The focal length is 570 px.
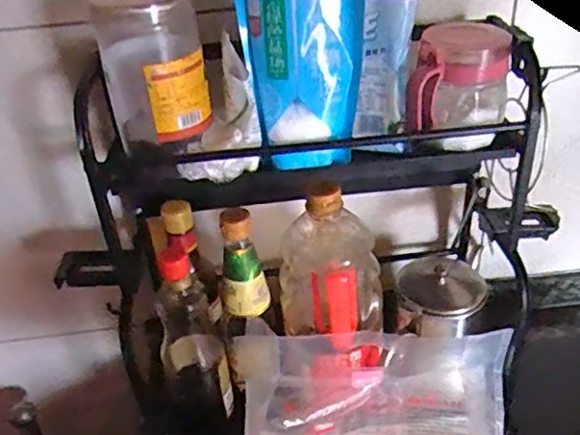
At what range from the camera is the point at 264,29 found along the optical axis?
0.472m

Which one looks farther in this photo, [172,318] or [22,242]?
[22,242]

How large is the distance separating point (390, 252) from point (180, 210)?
28.8cm

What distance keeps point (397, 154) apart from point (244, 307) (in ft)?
0.757

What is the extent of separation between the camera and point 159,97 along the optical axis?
0.476 meters

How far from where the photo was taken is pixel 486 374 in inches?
21.60

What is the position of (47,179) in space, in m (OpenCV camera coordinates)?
(-0.290, -0.045, 0.688)

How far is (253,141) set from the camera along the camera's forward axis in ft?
1.684

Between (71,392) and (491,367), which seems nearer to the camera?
(491,367)

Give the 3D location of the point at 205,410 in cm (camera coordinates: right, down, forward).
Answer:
(-10.1, 23.0, 68.4)

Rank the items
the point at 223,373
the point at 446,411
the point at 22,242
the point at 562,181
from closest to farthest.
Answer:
the point at 446,411, the point at 223,373, the point at 22,242, the point at 562,181

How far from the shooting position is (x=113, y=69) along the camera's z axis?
49.8 cm

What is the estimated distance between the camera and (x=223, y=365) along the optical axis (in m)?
0.639

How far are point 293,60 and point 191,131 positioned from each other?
109 millimetres

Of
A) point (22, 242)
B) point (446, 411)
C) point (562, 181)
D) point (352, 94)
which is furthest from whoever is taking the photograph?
point (562, 181)

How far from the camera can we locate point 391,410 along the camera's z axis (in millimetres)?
558

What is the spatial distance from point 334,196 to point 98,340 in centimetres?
42.8

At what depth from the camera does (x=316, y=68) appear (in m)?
0.489

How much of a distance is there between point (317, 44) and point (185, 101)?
0.122 m

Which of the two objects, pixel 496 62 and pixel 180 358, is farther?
pixel 180 358

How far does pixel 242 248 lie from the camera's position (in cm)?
59.0

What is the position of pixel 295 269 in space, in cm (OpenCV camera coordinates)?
(0.6, 5.4, 58.8)

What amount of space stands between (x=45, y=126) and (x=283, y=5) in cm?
33.7
